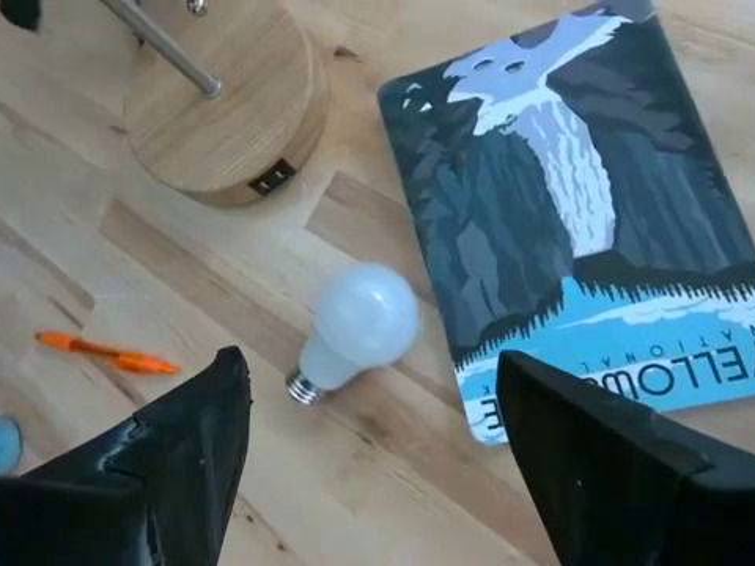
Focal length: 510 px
Q: Does the lightbulb have a width larger than 0.019 m?
A: Yes.
